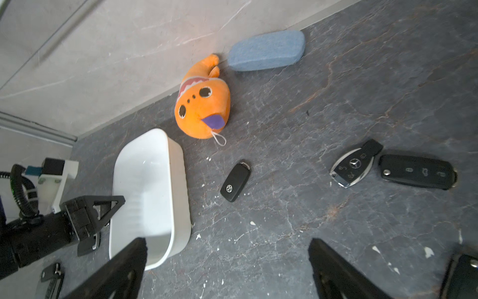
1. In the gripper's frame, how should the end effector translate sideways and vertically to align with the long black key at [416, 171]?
The alignment correction needed for the long black key at [416, 171] in the end effector's frame is 22.3 cm to the right and 2.4 cm down.
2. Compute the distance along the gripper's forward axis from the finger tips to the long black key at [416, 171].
Around 10.8 cm forward.
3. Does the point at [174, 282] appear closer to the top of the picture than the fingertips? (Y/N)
N.
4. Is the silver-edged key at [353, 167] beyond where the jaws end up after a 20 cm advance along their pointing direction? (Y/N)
N.
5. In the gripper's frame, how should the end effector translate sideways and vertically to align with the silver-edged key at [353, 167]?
Move the gripper 16.8 cm to the right and 3.5 cm down.
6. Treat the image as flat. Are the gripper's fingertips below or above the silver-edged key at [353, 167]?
The gripper's fingertips appear below the silver-edged key at [353, 167] in the image.
